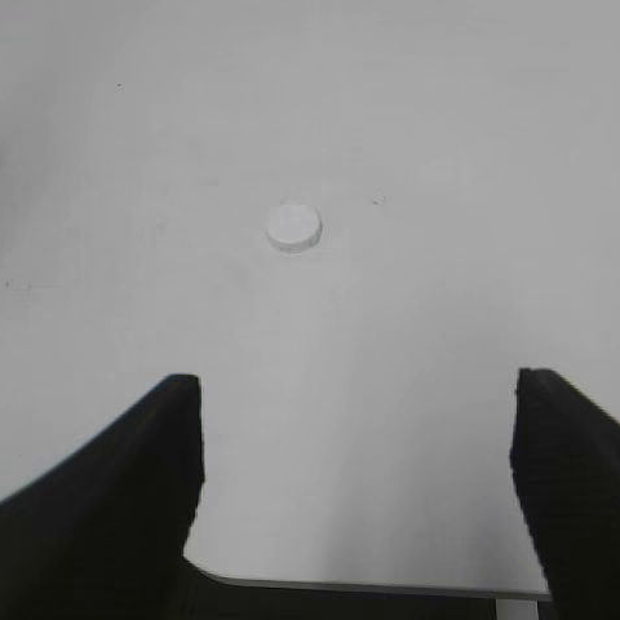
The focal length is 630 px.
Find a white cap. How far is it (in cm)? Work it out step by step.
Position in the image: (292, 225)
Edge pixels: (266, 227), (320, 227)
Span in the image = 320 - 266 = 54 px
True span ≈ 3.9 cm
Distance from the camera = focal length * true span / span in the image = 630 * 3.9 / 54 = 45.5 cm
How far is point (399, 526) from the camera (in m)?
0.334
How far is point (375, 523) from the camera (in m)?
0.335
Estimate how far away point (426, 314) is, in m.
0.413
